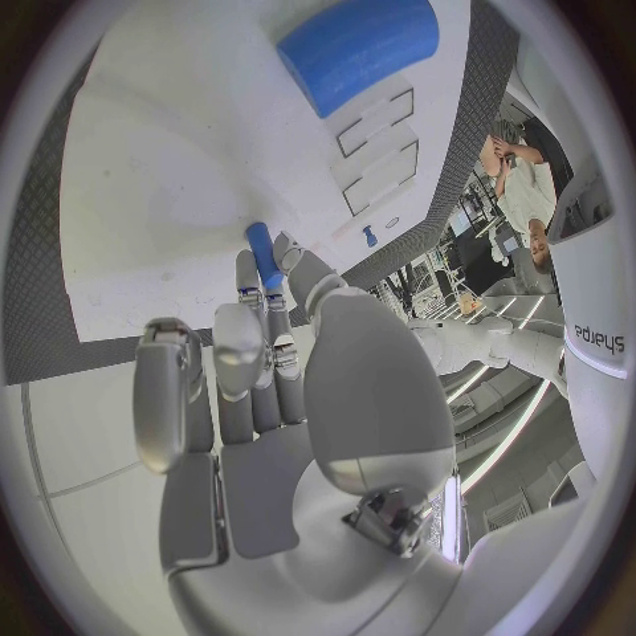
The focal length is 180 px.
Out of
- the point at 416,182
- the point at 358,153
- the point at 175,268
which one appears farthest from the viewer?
the point at 416,182

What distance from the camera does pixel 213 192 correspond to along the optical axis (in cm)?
9.0

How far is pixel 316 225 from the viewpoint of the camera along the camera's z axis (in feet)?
0.566

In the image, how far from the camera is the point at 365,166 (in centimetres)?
10.6

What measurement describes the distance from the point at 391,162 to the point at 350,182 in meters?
0.035

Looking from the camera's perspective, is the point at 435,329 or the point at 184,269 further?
the point at 435,329

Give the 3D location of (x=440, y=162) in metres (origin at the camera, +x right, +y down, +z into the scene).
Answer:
(0.147, -0.142, 0.143)

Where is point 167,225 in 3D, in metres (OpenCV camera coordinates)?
(-0.094, -0.048, 0.088)

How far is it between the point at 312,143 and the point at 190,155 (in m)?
0.070

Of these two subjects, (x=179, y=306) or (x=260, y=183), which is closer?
(x=260, y=183)

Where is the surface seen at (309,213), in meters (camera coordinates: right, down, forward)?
(-0.002, -0.075, 0.153)

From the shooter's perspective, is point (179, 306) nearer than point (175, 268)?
No

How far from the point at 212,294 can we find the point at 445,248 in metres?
3.503

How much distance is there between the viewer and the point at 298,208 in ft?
0.461

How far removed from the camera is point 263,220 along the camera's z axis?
13.3 centimetres

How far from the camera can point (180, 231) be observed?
0.098 metres

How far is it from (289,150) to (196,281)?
13.2 cm

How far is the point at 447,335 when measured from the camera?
0.347m

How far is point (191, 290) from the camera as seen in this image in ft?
0.537

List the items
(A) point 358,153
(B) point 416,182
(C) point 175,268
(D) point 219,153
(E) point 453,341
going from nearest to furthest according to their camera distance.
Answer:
(D) point 219,153 → (A) point 358,153 → (C) point 175,268 → (B) point 416,182 → (E) point 453,341

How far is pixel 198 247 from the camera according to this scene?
121 millimetres

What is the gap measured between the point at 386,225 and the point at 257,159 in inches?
8.24

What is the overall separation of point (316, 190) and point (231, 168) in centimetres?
6.9
